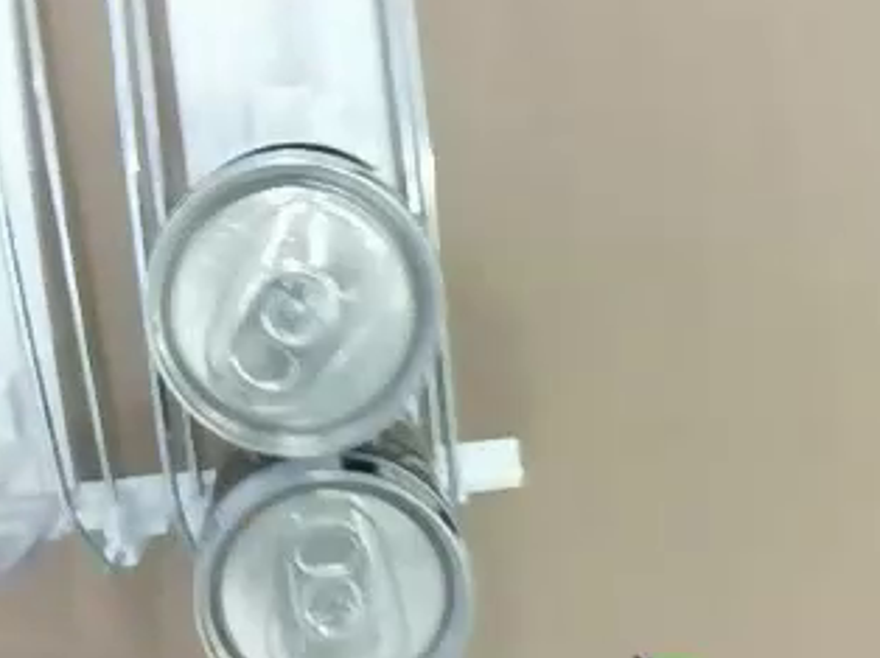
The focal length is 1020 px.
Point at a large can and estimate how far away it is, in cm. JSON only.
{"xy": [295, 281], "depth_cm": 18.2}
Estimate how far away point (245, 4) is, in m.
0.30
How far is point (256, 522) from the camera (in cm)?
19.1
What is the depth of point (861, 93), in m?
0.31
